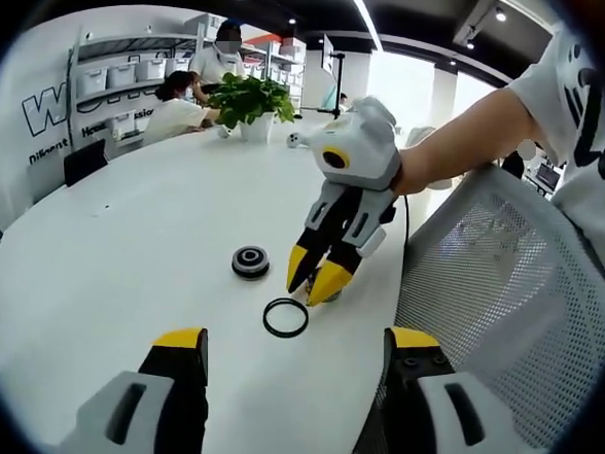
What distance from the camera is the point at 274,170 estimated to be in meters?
0.553

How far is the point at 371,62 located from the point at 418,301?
5610 mm

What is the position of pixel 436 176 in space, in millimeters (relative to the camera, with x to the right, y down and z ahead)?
(169, -65, 232)

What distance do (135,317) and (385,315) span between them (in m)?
0.279

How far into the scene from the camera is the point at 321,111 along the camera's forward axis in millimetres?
1838

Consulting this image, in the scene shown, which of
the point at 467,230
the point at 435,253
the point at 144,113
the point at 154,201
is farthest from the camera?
the point at 144,113

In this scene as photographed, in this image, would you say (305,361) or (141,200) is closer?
(305,361)

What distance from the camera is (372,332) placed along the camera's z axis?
19.4 centimetres

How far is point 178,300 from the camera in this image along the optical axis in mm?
205

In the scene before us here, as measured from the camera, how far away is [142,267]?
9.33 inches

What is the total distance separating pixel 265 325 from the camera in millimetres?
193

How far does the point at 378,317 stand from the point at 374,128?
187 mm

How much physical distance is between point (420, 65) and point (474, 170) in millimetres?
5495

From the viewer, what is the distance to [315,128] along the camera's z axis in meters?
1.279

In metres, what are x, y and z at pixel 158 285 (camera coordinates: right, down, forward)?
(-0.175, 0.070, 0.217)

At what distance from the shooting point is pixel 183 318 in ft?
0.615

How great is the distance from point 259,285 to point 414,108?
537.4cm

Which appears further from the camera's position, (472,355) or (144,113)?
(144,113)

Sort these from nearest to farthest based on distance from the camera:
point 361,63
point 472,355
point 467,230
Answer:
point 472,355
point 467,230
point 361,63

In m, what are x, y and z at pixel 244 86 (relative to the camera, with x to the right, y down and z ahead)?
(-0.231, -0.554, 0.714)

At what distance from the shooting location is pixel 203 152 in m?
0.707

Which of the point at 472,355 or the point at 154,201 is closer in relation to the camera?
the point at 472,355

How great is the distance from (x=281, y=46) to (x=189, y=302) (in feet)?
14.914
